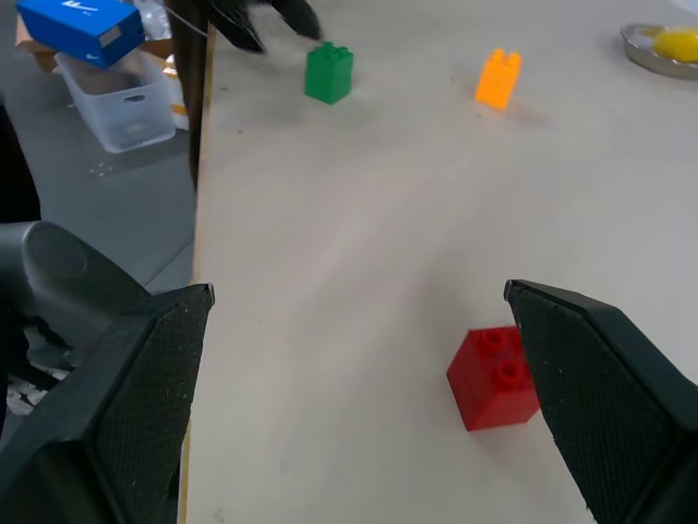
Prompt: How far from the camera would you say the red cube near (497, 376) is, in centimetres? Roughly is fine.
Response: 17 centimetres, roughly.

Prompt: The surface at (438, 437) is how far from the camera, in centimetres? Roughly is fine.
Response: The camera is 19 centimetres from the surface at (438, 437).

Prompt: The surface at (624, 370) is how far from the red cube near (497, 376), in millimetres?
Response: The distance is about 112 millimetres.

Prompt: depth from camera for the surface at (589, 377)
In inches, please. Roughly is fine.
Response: It's about 3 inches away.

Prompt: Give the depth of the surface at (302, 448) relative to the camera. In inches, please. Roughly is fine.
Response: 7 inches.

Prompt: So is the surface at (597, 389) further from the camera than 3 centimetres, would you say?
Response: Yes.

